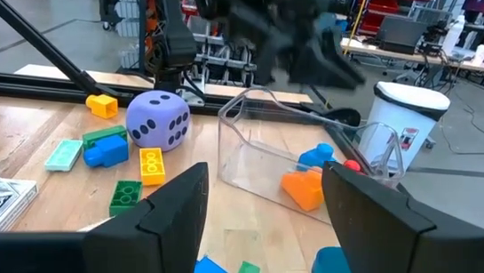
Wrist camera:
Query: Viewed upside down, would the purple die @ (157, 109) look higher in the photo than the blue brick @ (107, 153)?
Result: no
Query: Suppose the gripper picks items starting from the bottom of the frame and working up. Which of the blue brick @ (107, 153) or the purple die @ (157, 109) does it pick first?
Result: the blue brick
